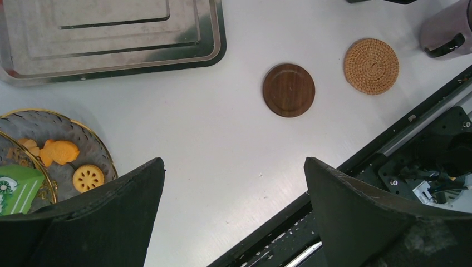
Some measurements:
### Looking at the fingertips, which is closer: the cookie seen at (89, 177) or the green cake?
green cake

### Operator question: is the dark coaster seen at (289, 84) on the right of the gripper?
yep

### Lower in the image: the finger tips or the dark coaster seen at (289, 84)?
the finger tips

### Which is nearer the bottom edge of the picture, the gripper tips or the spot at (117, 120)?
the gripper tips

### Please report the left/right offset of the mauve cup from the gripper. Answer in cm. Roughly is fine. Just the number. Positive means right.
+33

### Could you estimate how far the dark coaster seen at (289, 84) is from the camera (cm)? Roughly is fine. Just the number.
40

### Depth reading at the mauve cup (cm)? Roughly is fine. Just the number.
37

